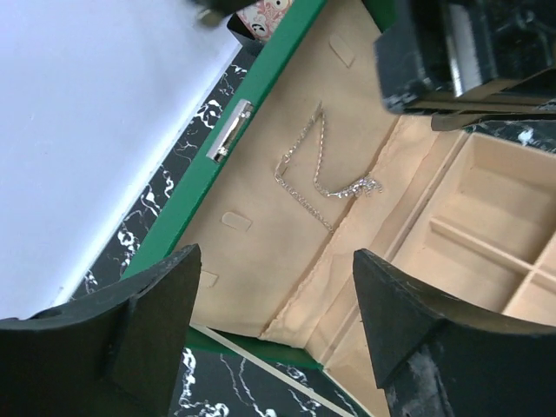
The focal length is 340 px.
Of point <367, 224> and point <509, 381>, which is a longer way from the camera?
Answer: Point <367, 224>
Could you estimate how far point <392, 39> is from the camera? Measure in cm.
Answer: Around 8.6 cm
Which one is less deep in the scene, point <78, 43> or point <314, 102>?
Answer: Point <314, 102>
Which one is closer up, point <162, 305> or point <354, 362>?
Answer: Point <162, 305>
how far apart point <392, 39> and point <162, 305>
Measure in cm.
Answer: Around 10.2 cm
